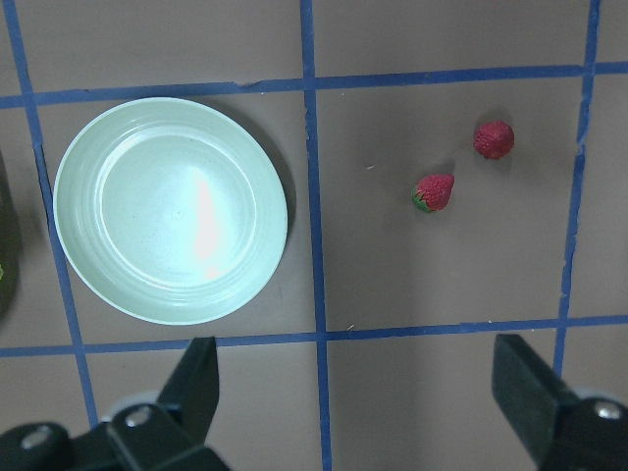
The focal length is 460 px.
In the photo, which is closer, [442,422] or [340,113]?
[340,113]

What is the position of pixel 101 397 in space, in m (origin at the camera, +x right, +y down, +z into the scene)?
(-0.227, 0.169, 0.473)

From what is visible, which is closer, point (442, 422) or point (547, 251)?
point (547, 251)

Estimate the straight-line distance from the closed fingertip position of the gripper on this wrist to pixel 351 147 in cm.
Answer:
27.4

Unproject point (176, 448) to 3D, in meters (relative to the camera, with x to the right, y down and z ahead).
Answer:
(-0.027, 0.039, 0.084)

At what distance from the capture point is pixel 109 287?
1.376ft

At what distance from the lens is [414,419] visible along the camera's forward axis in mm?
489

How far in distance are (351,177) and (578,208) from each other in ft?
0.704

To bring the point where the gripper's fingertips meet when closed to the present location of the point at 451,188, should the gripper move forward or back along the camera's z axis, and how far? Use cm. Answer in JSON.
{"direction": "forward", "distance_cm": 23.7}

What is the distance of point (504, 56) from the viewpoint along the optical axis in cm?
38.9

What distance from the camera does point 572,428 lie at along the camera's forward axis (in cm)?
9.6

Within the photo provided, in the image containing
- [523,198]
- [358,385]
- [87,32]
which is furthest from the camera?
[358,385]

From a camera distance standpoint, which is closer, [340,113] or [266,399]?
[340,113]

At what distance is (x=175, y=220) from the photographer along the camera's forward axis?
0.417 m

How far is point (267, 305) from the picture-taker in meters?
0.448

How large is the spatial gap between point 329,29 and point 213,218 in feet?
0.625

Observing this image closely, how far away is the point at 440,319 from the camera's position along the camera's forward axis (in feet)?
1.500

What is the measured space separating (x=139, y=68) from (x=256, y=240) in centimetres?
17.6

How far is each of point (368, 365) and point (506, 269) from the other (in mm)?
167

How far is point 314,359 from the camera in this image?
46.6cm

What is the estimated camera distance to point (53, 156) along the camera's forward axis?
15.93 inches

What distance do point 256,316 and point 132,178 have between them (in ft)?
0.565

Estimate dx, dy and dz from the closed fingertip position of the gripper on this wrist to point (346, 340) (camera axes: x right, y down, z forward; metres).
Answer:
(0.014, 0.068, 0.302)

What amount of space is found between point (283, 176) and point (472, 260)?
0.647 ft

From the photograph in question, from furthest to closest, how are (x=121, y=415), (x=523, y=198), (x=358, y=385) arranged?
(x=358, y=385), (x=523, y=198), (x=121, y=415)

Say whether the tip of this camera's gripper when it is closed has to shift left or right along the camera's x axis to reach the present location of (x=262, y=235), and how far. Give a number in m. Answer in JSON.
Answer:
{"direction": "left", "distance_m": 0.065}

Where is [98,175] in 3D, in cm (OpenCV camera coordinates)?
(-19.4, -5.1, 39.9)
